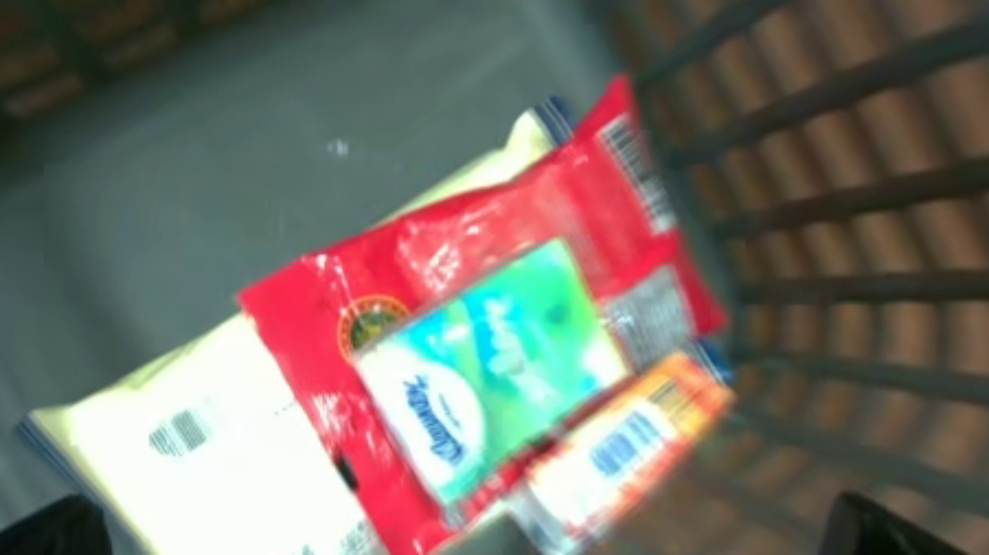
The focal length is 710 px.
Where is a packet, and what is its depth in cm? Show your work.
Position in the image: (599, 472)
Edge pixels: (527, 533), (718, 371)
Apparent size = sqrt((718 - 527)**2 + (533 - 371)**2) = 250 px
Real size ~ 8.5 cm
Distance = focal length * real size / apparent size = 710 * 8.5 / 250 = 24.1 cm
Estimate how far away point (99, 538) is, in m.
0.094
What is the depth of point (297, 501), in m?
0.245
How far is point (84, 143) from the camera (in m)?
0.264
